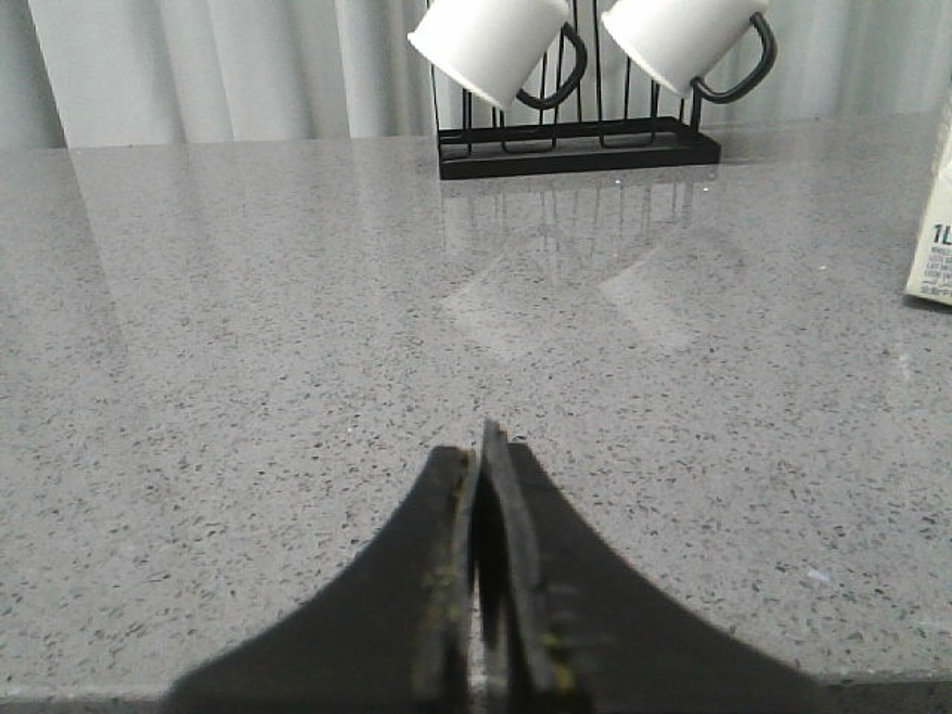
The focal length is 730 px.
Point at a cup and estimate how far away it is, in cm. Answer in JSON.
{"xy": [676, 37], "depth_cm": 52.1}
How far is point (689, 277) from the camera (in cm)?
38.3
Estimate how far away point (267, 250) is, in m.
0.45
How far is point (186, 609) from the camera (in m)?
0.20
